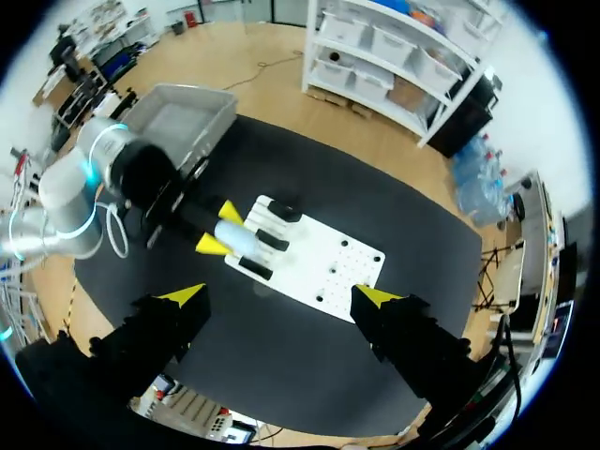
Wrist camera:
What's the distance from my viewpoint to the surface at 428,252?
[a] 0.27 m
[b] 0.39 m
[c] 0.19 m
[d] 0.13 m
[b] 0.39 m
What's the distance from my viewpoint to the surface at 240,288?
[a] 0.17 m
[b] 0.36 m
[c] 0.25 m
[d] 0.12 m
[b] 0.36 m
What's the distance from my viewpoint to the case near 235,238?
[a] 0.19 m
[b] 0.33 m
[a] 0.19 m
